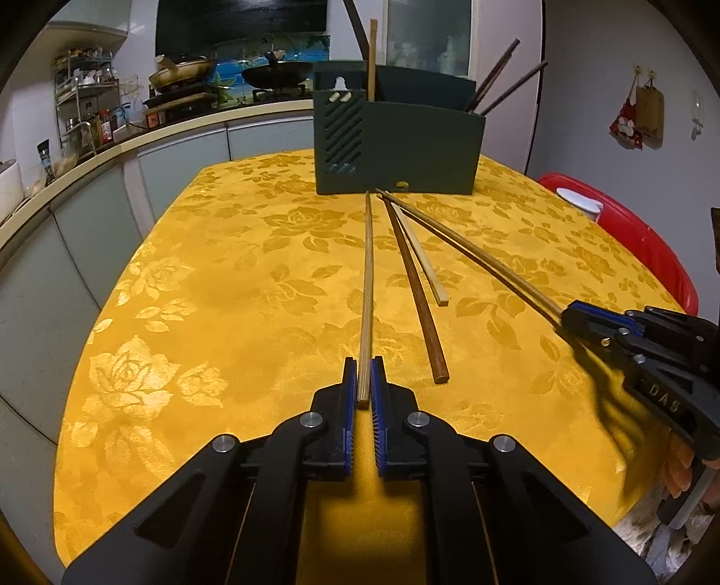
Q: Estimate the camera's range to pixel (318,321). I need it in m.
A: 0.16 m
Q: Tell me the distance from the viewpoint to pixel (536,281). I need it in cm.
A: 20 cm
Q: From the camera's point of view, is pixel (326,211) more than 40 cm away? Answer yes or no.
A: No
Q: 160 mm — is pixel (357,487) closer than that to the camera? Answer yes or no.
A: Yes
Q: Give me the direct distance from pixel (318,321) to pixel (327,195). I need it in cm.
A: 20 cm
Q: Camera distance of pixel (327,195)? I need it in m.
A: 0.31 m
